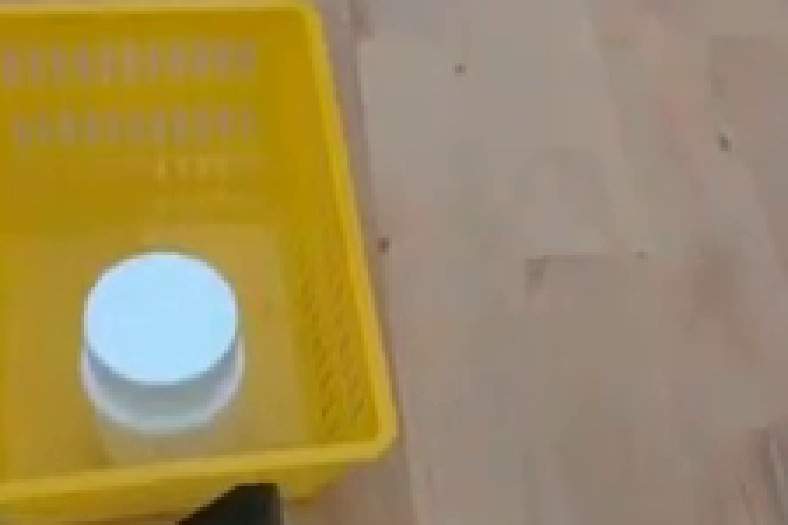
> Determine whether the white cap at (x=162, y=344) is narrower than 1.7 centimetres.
No.
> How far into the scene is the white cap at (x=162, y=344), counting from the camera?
25.8 centimetres.
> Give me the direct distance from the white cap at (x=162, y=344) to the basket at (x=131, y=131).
12.0 centimetres.
